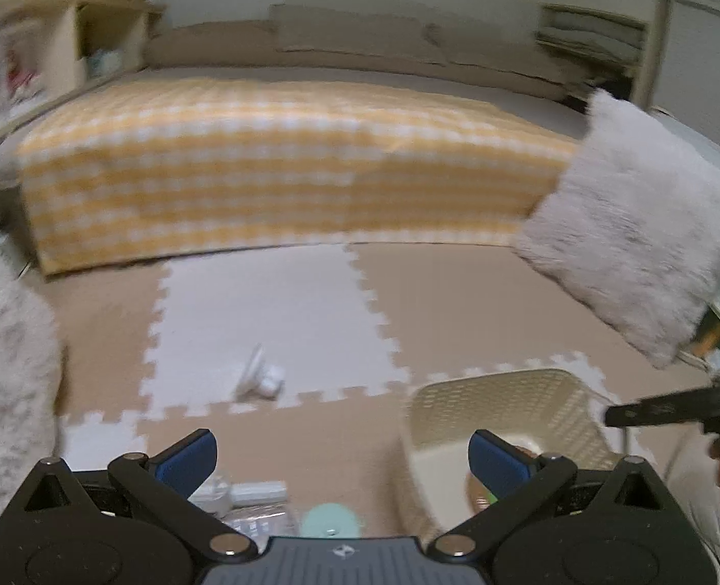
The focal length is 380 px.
The Euclidean distance from the spot at (386, 496) to the white suction-cup knob @ (261, 374) measures 164 mm.
Out of the spot at (236, 164) and the white suction-cup knob @ (261, 374), the one further from the camera is the spot at (236, 164).
The camera sees the spot at (637, 491) at a depth of 68 mm.
